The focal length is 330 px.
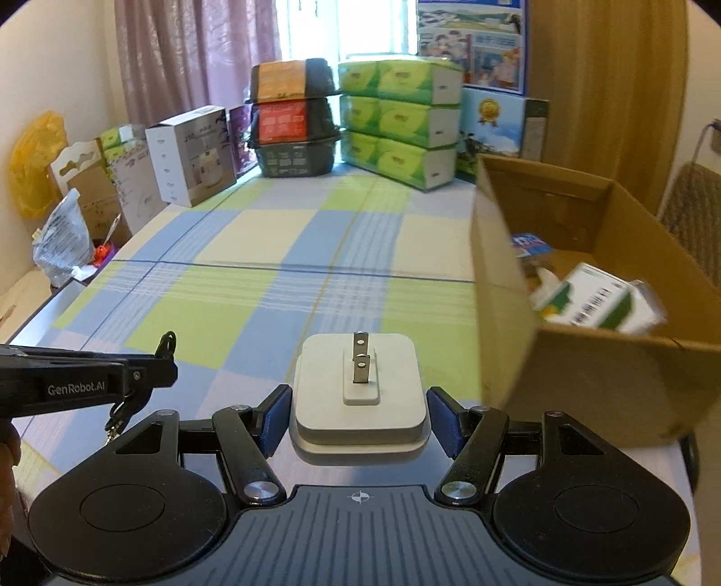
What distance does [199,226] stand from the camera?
0.545 metres

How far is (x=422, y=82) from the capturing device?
1.548 ft

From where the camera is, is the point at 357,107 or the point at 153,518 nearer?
the point at 153,518

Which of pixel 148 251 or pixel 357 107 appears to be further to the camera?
pixel 357 107

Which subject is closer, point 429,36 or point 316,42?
point 429,36

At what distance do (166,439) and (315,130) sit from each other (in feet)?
2.225

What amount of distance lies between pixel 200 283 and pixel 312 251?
6.32 inches

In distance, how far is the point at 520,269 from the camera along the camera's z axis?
0.186m

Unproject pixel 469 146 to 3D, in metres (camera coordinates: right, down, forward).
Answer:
(0.224, -0.331, 0.595)

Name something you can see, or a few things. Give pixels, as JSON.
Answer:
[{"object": "cardboard box", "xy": [500, 280]}]

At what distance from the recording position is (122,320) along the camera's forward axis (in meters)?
0.367

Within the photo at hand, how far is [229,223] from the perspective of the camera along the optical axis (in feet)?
1.791

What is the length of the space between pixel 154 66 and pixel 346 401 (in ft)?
6.886

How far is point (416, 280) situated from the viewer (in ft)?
1.330

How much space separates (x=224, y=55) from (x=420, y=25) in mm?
1256

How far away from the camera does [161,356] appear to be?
20.1 centimetres

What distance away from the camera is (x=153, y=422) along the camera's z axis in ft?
0.252

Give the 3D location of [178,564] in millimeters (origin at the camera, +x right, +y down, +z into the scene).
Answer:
(-27, 38, 34)
